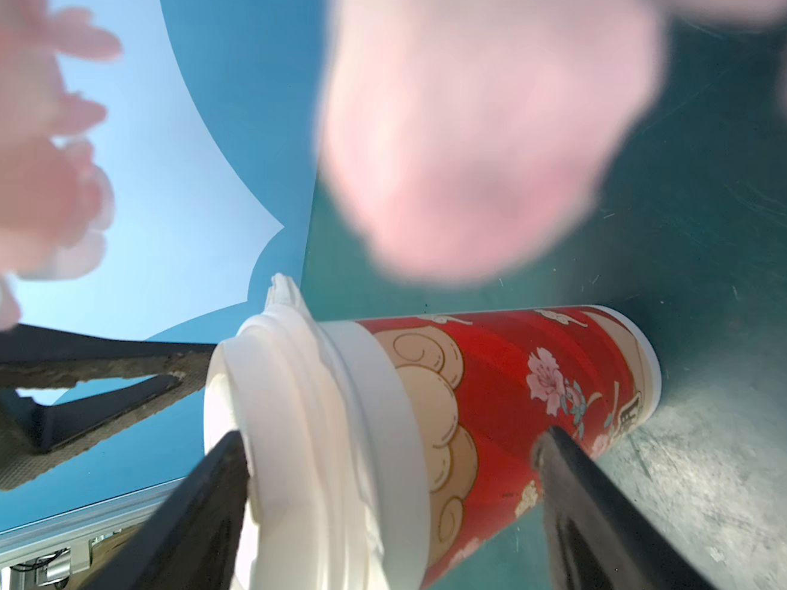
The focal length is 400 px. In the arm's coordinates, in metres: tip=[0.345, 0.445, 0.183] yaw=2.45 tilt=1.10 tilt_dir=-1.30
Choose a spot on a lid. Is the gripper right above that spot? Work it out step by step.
Lid: pixel (299, 452)
Going straight down, the gripper lands at: (383, 468)
Error right in the picture ≈ -0.004 m
Error up in the picture ≈ 0.005 m
Picture right, in the arm's axes = (cos(yaw), sin(yaw)) = (cos(2.45), sin(2.45)) = (-0.770, 0.638)
Picture up, in the arm's axes = (-sin(yaw), cos(yaw)) = (-0.638, -0.770)
Move = error right * picture right + error up * picture up = -0.004 * (-0.770, 0.638) + 0.005 * (-0.638, -0.770) = (0.000, -0.006) m
New position = tip + move = (0.345, 0.445) + (0.000, -0.006) = (0.345, 0.439) m
Distance to move = sqrt(0.000^2 + (-0.006)^2) = 0.006 m
Lined up (within 0.02 m)? 0.006 < 0.02, so yes
